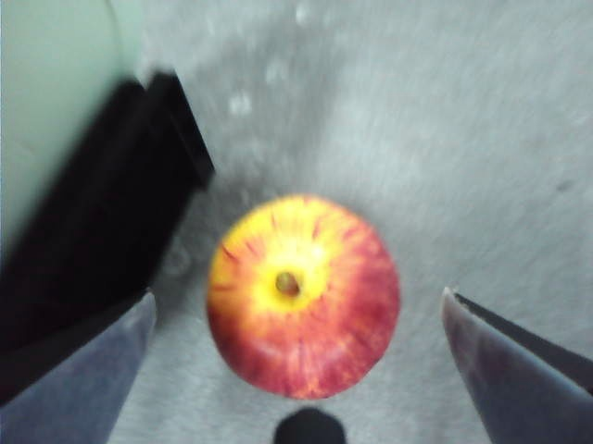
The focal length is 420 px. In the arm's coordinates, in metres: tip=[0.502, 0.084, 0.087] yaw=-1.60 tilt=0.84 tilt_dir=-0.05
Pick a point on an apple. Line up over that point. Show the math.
Apple: pixel (304, 294)
Where the gripper would land: (303, 302)
Error right in the image ≈ 0.001 m
Error up in the image ≈ 0.002 m
Image right, in the arm's axes = (cos(yaw), sin(yaw)) = (cos(-1.60), sin(-1.60)) = (-0.029, -1.000)
Image up, in the arm's axes = (-sin(yaw), cos(yaw)) = (1.000, -0.029)
Move = error right × image right + error up × image up = 0.001 × (-0.029, -1.000) + 0.002 × (1.000, -0.029) = (0.002, -0.001) m
Goal = tip + move = (0.502, 0.084) + (0.002, -0.001) = (0.504, 0.083) m
Length of the move = √(0.002² + (-0.001)²) = 0.002 m
Lined up before moving (within 0.02 m)? 0.002 < 0.02, so yes
